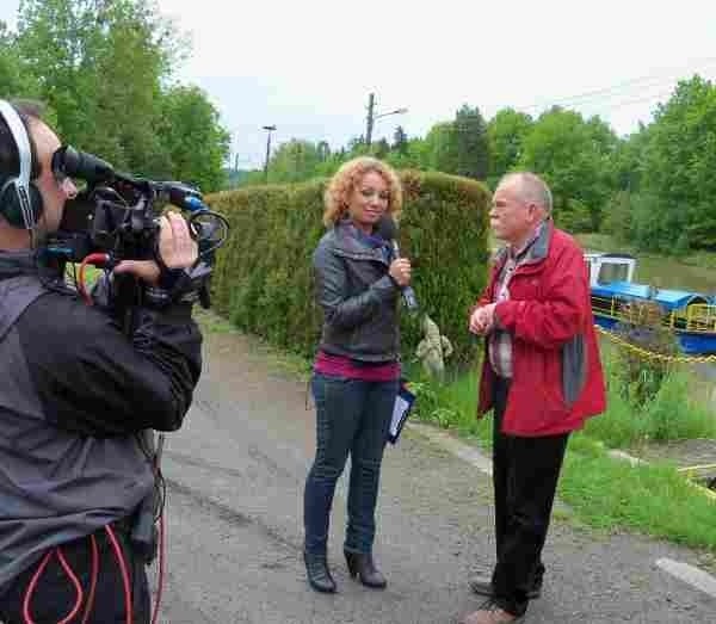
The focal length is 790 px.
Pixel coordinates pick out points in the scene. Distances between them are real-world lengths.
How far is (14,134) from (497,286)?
2549 mm

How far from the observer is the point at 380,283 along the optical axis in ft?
12.0

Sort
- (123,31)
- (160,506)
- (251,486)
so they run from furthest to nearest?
(123,31)
(251,486)
(160,506)

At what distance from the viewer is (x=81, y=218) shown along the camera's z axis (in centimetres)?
183

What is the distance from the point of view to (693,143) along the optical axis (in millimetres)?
67312

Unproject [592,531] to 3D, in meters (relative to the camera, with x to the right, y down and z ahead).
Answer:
(1.37, 1.28, 4.63)

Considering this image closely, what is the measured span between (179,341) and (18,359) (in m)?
0.33

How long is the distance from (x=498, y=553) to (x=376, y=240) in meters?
1.59

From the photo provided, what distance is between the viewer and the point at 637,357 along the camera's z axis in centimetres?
766

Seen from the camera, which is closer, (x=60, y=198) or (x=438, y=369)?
(x=60, y=198)

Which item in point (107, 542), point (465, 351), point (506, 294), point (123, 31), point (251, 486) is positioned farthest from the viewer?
point (123, 31)

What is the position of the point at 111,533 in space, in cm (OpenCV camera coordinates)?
(-54, 49, 174)

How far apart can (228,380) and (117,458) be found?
7208 millimetres

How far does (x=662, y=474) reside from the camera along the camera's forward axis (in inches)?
211

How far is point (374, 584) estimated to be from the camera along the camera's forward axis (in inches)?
151

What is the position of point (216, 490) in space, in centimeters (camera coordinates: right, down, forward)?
(-91, 116, 512)

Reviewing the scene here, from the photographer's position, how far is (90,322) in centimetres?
165

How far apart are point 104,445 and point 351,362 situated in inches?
78.9

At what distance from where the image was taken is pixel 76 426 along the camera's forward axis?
169 cm

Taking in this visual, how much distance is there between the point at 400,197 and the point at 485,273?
4.21m

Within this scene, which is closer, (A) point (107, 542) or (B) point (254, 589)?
(A) point (107, 542)

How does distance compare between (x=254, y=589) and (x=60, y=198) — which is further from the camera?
(x=254, y=589)

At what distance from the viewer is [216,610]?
357cm
